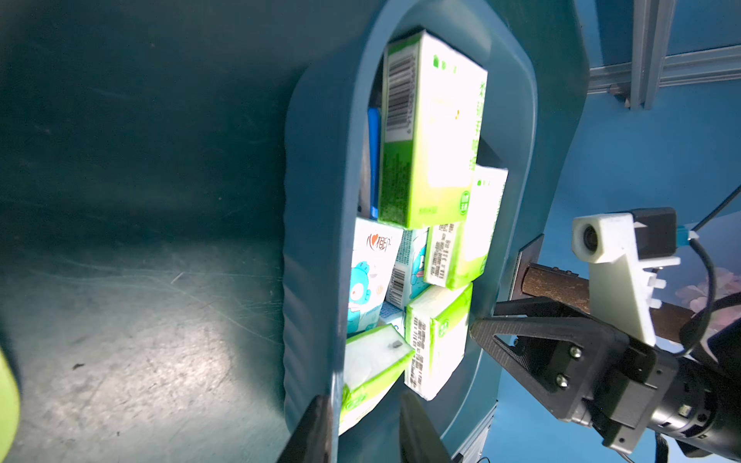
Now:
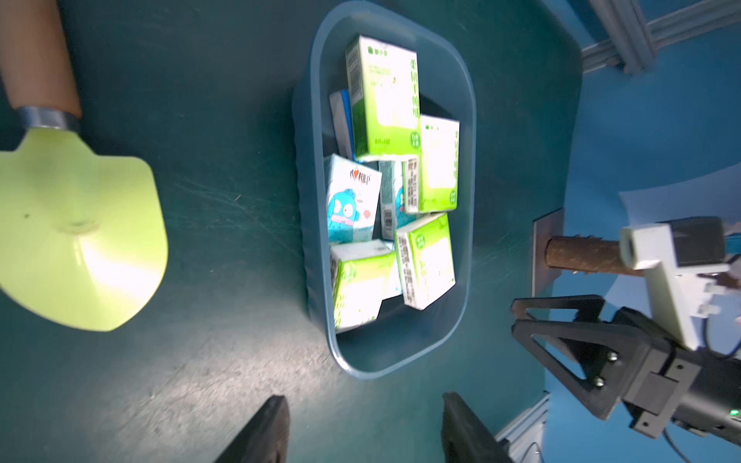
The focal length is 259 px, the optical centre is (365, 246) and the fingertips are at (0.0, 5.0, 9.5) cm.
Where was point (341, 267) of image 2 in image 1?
[349, 396]
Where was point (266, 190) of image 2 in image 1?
[229, 257]
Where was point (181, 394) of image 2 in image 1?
out of view
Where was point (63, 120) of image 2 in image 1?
out of view
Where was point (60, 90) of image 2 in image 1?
out of view
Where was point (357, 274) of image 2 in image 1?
[366, 396]
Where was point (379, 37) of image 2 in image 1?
[445, 38]
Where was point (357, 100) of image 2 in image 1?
[398, 139]
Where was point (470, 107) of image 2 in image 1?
[527, 148]
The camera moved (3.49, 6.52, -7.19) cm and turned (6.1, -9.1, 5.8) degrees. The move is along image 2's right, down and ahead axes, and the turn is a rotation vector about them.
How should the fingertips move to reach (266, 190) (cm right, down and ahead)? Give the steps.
In image 1: (229, 257)
Lens distortion: small
Without the rotation = (229, 257) rotated by (-6.1, 9.1, -5.8) degrees = (279, 294)
Parallax in y = 294 - 190 = 104 px
Pixels from centre = 294 - 246 = 48 px
Depth = (focal length * move down - pixels from centre * move ahead) / parallax = (259 * 6.52 - 48 * (-7.19)) / 104 = (1688.68 - (-345.12)) / 104 = 2033.8 / 104 = 19.6 cm
Right of the camera: about -7.5 cm
Down from the camera: about -4.0 cm
From the fingertips = (right, down, depth) - fingertips = (-7.5, -4.0, 19.6) - (0.0, 5.0, 9.5) = (-7.5, -9.0, 10.1) cm
If I closed now, would that point be between the fingertips? no
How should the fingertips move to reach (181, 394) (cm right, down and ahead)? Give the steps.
In image 1: out of view, so can't triangulate
Estimated depth: about 18.6 cm
Right of the camera: about -13.3 cm
Down from the camera: about 9.9 cm
From the fingertips = (right, down, depth) - fingertips = (-13.3, 9.9, 18.6) - (0.0, 5.0, 9.5) = (-13.3, 4.9, 9.1) cm
If I closed now, would that point be between the fingertips? no
